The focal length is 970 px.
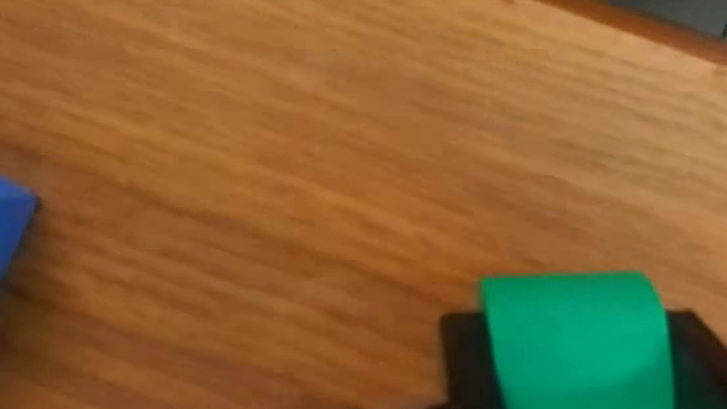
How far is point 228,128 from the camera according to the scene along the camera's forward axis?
0.199m

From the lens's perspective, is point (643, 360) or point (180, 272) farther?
point (180, 272)

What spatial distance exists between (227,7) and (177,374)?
75 millimetres

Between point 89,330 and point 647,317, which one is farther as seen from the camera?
point 89,330

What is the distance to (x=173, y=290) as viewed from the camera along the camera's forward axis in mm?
201

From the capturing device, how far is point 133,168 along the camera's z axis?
0.201m

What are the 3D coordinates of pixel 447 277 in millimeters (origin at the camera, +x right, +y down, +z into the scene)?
(17, 15, 198)

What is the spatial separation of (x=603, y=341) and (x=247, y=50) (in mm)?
93

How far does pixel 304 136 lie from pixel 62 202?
0.168 feet

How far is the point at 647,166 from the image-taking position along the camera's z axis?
19.4cm

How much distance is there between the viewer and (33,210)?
20.3cm

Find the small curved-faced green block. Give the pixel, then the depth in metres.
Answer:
(581, 375), 0.151 metres

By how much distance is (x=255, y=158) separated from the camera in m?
0.199

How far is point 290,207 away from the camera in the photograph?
19.9cm

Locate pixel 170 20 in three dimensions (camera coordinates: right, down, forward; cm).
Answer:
(-3.8, -3.7, 19.9)

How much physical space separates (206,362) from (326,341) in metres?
0.025

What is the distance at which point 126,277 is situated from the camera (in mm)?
202

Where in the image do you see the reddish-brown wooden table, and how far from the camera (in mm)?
[236,74], 199 mm
